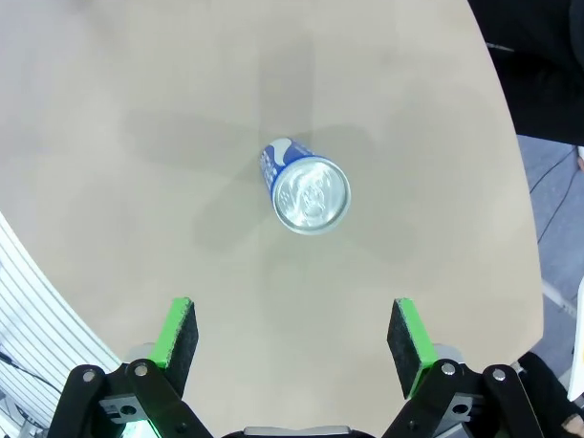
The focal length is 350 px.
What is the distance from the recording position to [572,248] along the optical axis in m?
1.524

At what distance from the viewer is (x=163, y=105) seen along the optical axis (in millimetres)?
307

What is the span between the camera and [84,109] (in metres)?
0.295

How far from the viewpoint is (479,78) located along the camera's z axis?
0.335 metres

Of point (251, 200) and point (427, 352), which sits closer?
point (427, 352)

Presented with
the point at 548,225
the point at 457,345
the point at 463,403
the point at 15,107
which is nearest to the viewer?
the point at 463,403

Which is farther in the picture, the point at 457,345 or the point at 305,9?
the point at 457,345

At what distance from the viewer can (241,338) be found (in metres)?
0.399

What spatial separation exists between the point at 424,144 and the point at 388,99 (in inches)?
2.53

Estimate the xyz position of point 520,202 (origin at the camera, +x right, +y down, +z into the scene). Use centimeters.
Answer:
(30.3, -2.3, 39.1)

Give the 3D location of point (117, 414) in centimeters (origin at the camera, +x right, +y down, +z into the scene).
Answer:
(-5.4, 5.9, 8.5)

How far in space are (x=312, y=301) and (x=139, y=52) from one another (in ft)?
1.072

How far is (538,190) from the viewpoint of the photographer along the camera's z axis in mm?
1390

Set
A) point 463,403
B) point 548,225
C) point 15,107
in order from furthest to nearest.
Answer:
point 548,225
point 15,107
point 463,403

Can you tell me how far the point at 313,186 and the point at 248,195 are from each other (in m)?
0.139

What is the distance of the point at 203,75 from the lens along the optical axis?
303 mm

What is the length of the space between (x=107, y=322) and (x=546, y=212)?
1.862m

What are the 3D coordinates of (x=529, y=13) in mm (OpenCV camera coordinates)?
(435, -381, 450)

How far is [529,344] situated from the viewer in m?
0.493

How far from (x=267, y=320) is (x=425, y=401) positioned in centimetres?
33.1

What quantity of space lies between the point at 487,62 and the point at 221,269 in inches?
15.24

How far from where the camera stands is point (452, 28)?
1.030ft
